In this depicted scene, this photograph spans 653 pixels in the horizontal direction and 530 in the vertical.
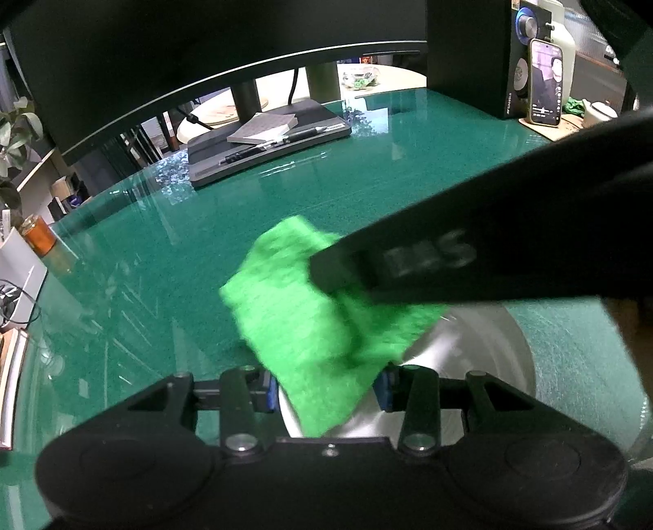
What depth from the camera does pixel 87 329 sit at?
21.9 cm

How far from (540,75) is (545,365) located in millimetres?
465

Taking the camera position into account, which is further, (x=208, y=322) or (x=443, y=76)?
(x=443, y=76)

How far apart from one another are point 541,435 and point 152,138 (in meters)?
3.039

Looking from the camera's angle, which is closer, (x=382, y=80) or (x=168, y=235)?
(x=168, y=235)

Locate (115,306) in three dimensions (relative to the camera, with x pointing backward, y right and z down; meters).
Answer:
(-0.233, -0.204, 0.024)

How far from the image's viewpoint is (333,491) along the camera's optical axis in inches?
1.83

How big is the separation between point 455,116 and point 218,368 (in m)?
0.486

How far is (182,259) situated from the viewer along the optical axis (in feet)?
0.853

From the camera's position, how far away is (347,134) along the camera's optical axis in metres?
0.377

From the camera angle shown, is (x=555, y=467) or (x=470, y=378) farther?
(x=470, y=378)

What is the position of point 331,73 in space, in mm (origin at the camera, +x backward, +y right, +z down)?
(-564, -2, -461)

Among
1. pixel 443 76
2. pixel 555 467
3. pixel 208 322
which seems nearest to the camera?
pixel 555 467

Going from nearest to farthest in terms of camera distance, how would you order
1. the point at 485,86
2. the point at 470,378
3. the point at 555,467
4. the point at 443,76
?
the point at 555,467 → the point at 470,378 → the point at 485,86 → the point at 443,76

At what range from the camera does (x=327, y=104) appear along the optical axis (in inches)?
19.03

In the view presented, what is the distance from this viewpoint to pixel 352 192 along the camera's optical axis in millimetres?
293

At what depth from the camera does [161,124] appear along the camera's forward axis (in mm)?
2144

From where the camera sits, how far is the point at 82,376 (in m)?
0.186

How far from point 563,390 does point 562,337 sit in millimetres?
41

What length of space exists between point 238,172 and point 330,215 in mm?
160

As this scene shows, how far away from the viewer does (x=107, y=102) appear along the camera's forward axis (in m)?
0.237

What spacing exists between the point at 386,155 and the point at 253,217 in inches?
6.88

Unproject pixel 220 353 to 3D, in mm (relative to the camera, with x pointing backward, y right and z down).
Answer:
(-194, -76, 50)
